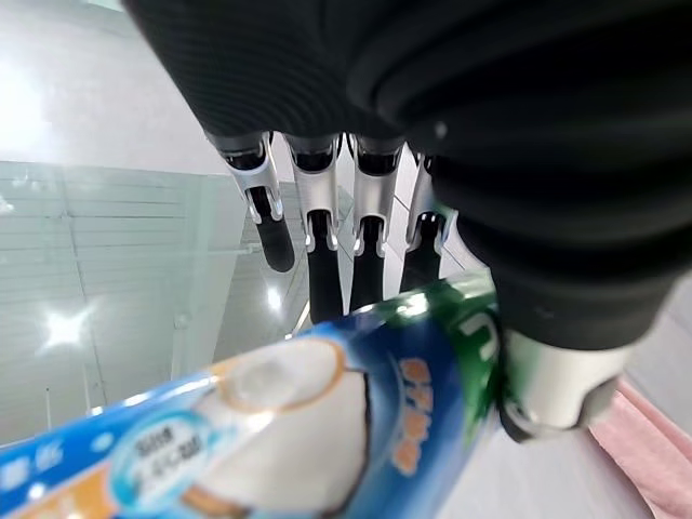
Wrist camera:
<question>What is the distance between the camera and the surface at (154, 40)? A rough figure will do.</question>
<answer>About 0.07 meters</answer>
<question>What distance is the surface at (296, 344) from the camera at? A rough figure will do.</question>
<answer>About 0.07 meters</answer>
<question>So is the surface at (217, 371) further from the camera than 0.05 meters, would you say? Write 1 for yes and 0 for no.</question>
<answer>1</answer>
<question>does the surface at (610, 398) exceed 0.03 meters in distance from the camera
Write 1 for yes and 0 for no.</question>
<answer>1</answer>
